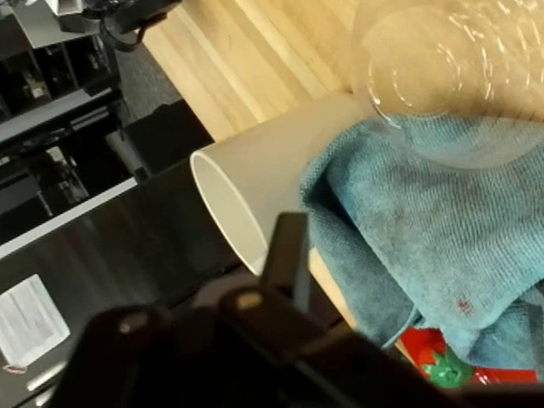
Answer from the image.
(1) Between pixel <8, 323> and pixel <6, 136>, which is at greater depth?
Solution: My answer is pixel <6, 136>.
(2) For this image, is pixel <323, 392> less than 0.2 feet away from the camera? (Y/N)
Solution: N.
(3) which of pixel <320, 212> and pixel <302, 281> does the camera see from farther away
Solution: Pixel <320, 212>.
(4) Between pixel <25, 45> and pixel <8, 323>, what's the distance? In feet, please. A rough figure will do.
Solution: Somewhere around 10 feet.
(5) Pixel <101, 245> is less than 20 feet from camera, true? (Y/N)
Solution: Y.
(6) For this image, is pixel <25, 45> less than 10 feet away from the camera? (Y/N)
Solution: N.
